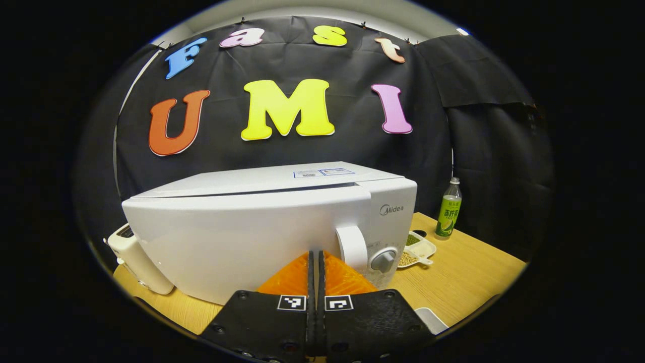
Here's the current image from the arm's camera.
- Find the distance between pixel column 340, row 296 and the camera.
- 6.7 centimeters.
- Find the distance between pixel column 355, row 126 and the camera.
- 57.7 centimeters.
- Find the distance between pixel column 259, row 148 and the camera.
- 49.6 centimeters.
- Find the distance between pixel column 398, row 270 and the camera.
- 28.6 centimeters.
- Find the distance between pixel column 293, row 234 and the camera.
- 13.1 centimeters.
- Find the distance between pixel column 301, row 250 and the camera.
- 13.7 centimeters.
